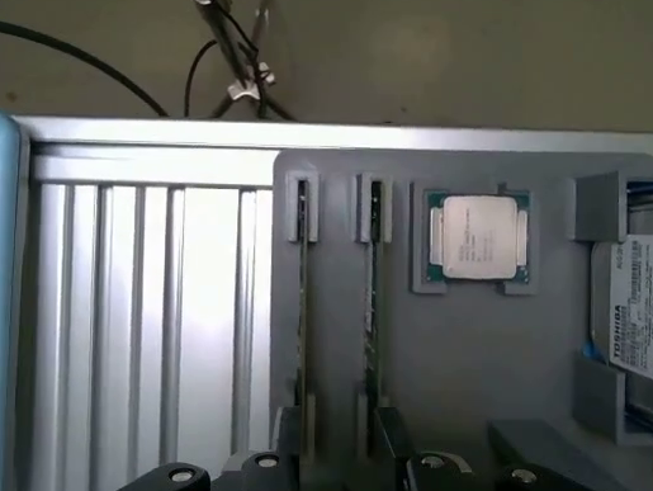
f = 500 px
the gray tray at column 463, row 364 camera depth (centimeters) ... 26.9
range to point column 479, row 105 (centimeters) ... 112.8
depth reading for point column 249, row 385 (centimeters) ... 27.5
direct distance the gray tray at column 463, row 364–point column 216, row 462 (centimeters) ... 14.4
